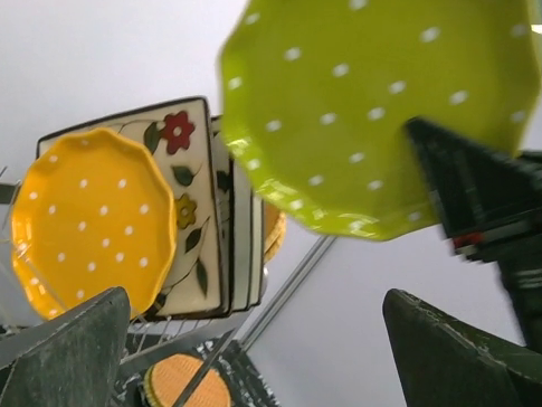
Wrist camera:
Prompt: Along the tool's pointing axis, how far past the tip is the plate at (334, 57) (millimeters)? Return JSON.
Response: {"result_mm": 188}

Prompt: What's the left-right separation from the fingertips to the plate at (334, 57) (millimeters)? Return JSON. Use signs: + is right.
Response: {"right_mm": 45}

